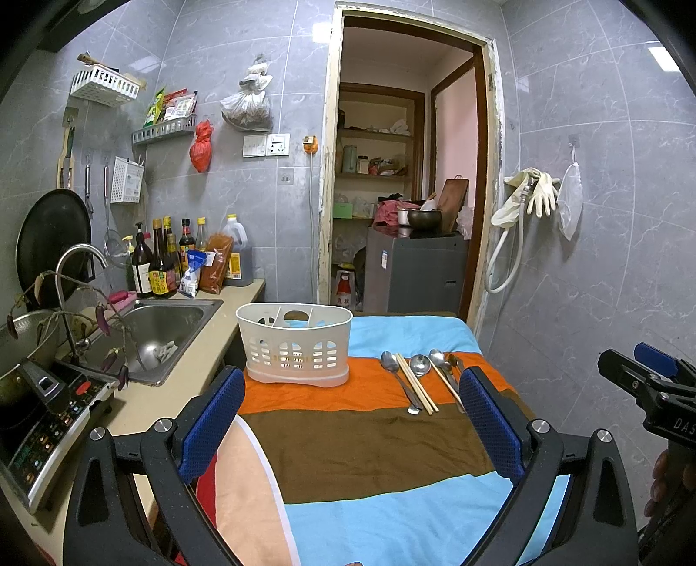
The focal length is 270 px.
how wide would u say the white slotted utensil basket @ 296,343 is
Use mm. Around 174 mm, I'd say.
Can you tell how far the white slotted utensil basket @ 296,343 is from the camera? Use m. The depth is 0.392 m.
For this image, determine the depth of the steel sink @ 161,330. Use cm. Around 71.2 cm.
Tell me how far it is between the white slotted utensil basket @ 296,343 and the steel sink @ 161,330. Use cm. roughly 62.5 cm
